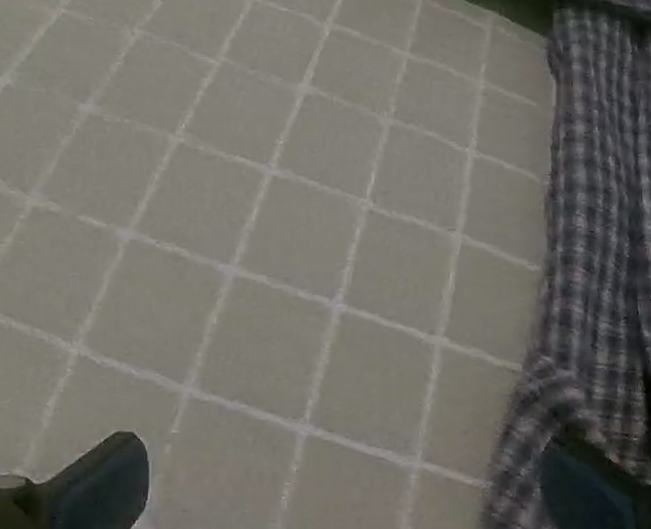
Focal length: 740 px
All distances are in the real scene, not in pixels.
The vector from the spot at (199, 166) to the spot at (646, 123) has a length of one hundred ninety-six millimetres.
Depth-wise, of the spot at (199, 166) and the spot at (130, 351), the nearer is the spot at (130, 351).
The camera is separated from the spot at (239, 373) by two hundred twenty-two millimetres.
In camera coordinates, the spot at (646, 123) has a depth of three hundred five millimetres.
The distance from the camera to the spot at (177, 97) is two hundred seventy-three millimetres.
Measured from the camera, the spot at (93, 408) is two hundred five millimetres away.
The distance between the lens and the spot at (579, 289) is two hundred forty-nine millimetres.
